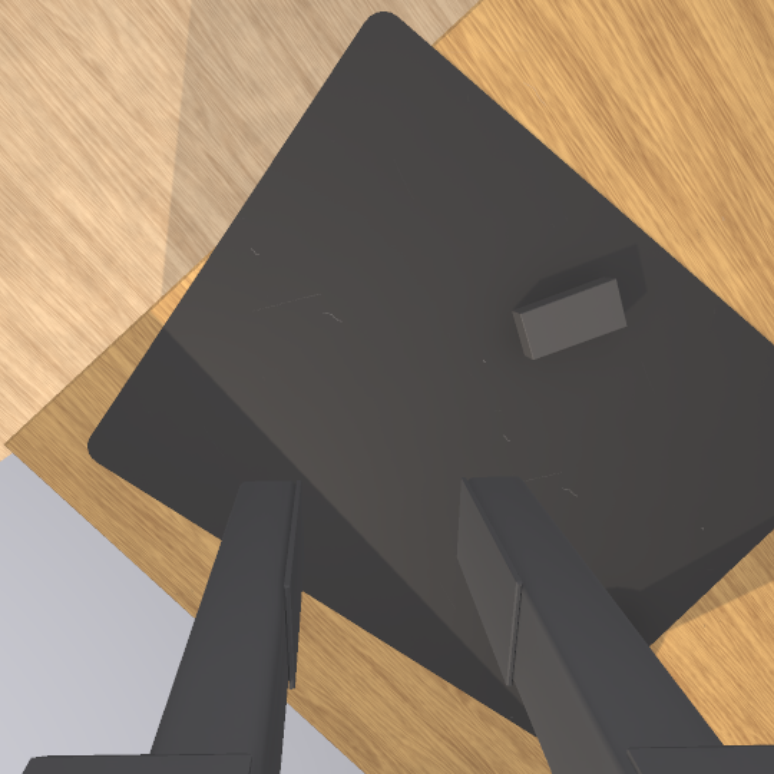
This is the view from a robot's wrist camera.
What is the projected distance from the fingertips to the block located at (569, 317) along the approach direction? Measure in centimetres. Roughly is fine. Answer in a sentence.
The approach-axis offset between the TCP and the block located at (569, 317) is 25 centimetres.

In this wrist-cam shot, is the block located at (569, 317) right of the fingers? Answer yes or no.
yes

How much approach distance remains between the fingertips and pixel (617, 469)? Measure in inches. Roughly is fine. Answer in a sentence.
The approach depth from the fingertips to pixel (617, 469) is about 10 inches.

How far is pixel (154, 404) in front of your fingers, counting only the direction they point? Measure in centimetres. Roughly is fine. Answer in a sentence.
The approach depth from the fingertips to pixel (154, 404) is about 26 centimetres.

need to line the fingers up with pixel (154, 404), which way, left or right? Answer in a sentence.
To line up with pixel (154, 404), the gripper must shift left.

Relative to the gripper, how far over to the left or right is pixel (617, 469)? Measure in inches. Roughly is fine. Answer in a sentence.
To line the gripper up with pixel (617, 469), it needs to move 8 inches to the right.

